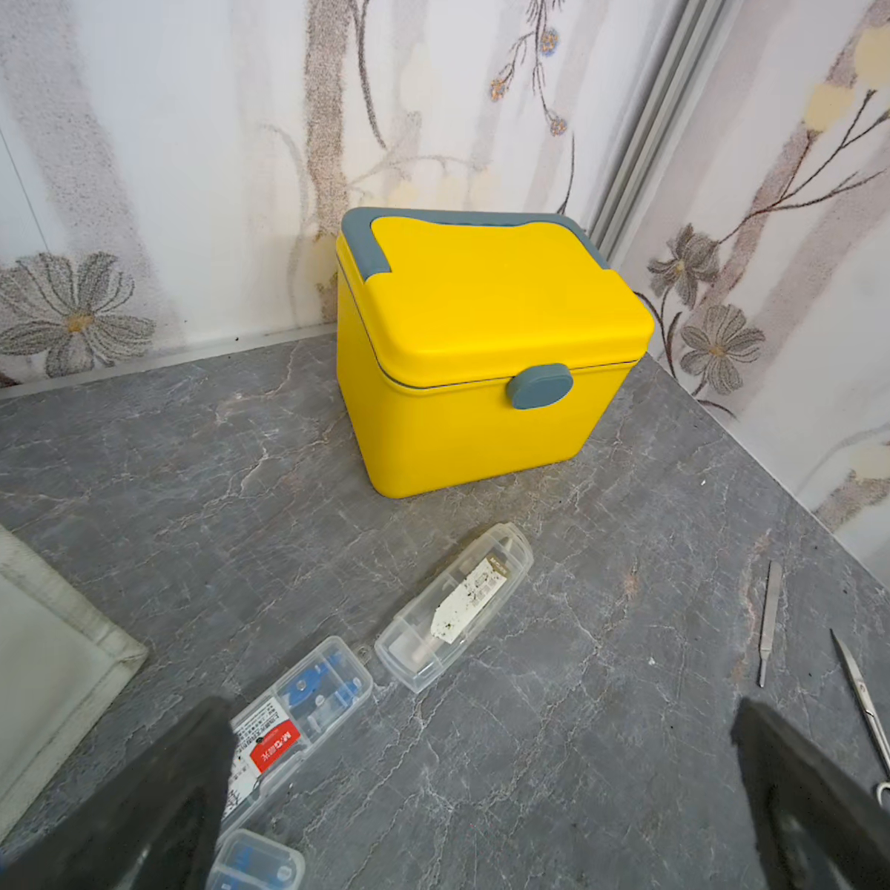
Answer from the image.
Lining up the fingers on the yellow box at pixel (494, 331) means moving them 0.7 centimetres right and 0.7 centimetres up.
In camera coordinates, the yellow box has a depth of 30.3 centimetres.
